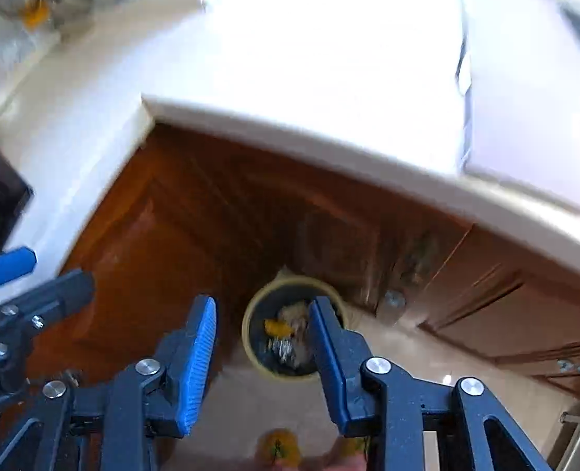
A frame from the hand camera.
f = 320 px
Taking depth into account, what's the distance between the point at <397, 149> and the point at <16, 227>? No need to be exact.
Answer: roughly 17 inches
Find the distance between the point at <259, 20> and the camera. No need to be exact.
Answer: roughly 13 inches
Please compute the straight-line distance between the point at <362, 78> and the point at <511, 218>. No need to be exact.
Answer: roughly 7 inches
